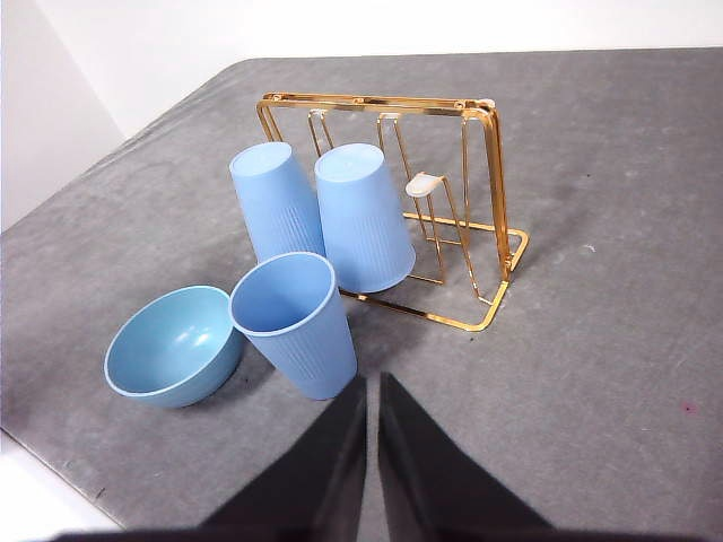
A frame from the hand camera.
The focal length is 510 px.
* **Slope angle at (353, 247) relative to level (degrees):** 81°
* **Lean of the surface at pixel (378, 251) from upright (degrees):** 7°
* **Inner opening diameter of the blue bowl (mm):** 114 millimetres
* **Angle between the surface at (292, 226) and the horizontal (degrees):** 81°
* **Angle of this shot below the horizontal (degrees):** 42°
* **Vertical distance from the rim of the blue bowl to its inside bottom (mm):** 48 millimetres
